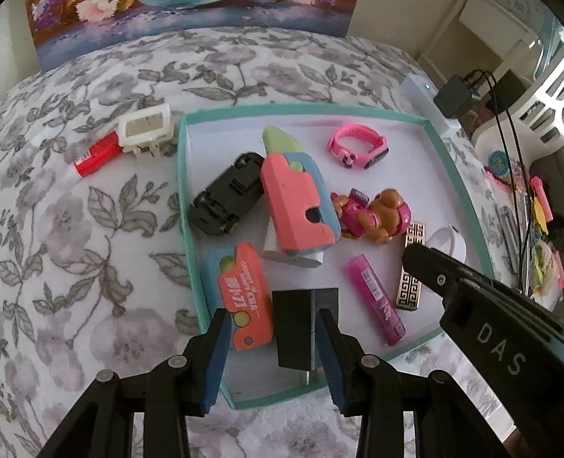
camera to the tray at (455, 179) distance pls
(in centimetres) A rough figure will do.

Depth: 24 cm.

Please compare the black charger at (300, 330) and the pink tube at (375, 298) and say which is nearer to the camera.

The black charger is closest.

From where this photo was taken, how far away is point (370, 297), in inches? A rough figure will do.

Close to 7 in.

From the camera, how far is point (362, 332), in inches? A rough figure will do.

7 in, roughly.

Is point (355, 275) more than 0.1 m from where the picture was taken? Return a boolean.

True

